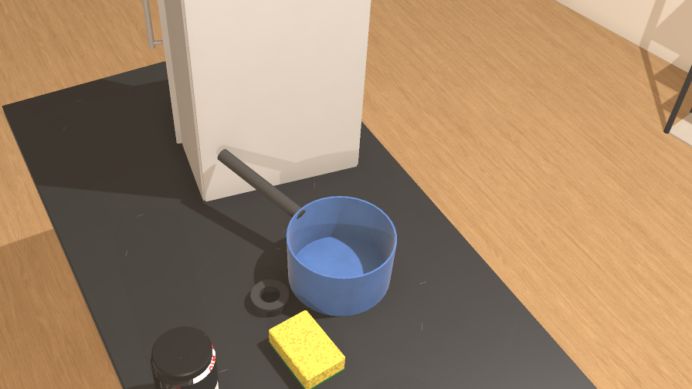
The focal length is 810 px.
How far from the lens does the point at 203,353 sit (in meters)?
1.035

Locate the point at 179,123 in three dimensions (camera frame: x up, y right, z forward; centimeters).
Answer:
(13.0, -30.3, 147.4)

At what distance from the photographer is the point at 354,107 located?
138.7cm

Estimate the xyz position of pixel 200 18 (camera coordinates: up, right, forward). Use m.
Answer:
(0.251, -0.208, 1.155)

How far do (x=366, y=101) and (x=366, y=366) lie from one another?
1.823 metres

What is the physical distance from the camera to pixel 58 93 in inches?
62.97

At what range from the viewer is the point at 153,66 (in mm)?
1674

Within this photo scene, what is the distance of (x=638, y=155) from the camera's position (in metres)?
2.777

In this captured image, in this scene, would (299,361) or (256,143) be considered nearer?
(299,361)

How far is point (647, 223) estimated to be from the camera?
8.366ft

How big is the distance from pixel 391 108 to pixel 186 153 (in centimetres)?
150.3

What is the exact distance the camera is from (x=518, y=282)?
2357 mm

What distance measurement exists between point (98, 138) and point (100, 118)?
58 millimetres

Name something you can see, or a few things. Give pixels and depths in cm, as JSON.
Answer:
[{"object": "jar", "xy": [184, 360], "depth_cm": 102.6}, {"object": "pot", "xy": [331, 247], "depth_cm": 134.4}, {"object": "sponge", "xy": [306, 350], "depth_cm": 116.2}]

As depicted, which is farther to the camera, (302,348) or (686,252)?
(686,252)

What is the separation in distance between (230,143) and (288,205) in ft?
0.509

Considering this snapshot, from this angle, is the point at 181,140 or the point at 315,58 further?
the point at 181,140

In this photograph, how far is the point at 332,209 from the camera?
51.80 inches
